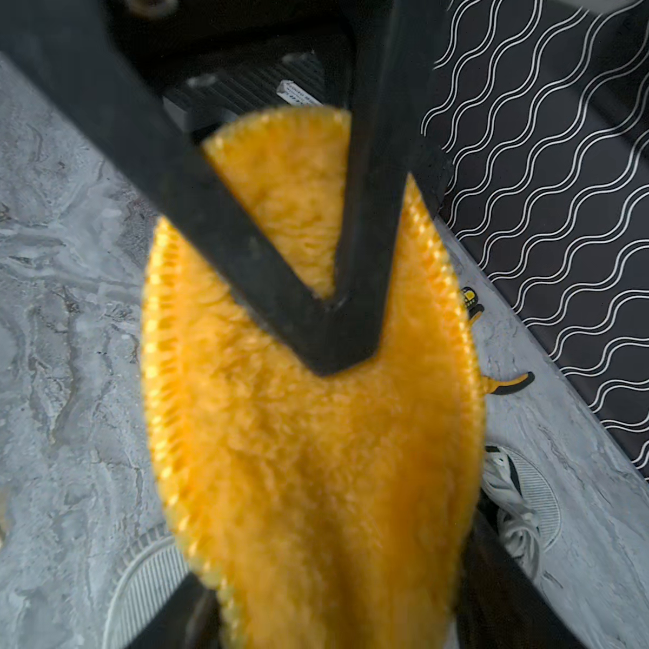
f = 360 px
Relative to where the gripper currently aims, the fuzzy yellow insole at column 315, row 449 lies 0.9 centimetres left and 3.1 centimetres up.
